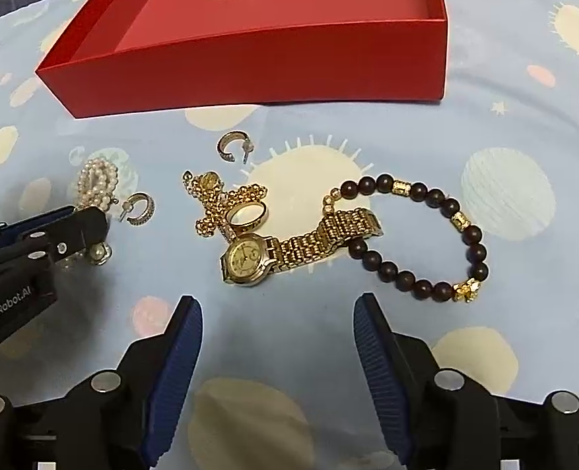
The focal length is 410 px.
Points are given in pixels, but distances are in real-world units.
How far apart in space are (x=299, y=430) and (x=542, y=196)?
143 mm

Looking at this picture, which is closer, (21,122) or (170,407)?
(170,407)

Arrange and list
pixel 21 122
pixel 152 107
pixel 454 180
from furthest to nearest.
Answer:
pixel 21 122 > pixel 152 107 > pixel 454 180

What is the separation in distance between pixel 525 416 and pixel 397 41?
149 mm

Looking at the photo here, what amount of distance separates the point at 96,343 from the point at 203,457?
75mm

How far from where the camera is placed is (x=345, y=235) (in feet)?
0.55

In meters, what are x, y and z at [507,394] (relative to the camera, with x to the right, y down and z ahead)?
(0.082, 0.062, 0.130)

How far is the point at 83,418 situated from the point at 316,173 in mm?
148

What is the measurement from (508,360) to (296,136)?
143 millimetres

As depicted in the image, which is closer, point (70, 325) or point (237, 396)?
point (237, 396)

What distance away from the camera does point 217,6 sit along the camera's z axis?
27.1cm

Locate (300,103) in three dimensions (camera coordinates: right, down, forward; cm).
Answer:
(0.6, -6.9, 20.7)

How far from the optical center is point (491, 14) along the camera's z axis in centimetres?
21.2

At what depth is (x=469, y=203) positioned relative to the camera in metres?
0.17

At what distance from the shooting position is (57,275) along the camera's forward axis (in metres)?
0.20

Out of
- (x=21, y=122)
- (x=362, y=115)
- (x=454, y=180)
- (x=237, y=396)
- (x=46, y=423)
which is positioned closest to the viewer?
(x=46, y=423)

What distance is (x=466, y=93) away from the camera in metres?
0.19

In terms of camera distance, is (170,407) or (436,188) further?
(436,188)

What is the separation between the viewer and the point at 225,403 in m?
0.15

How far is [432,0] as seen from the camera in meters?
0.18

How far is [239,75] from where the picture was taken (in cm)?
19.2

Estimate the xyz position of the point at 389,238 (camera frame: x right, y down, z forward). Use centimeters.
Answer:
(4.2, 0.2, 16.8)

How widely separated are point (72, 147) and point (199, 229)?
0.12 meters
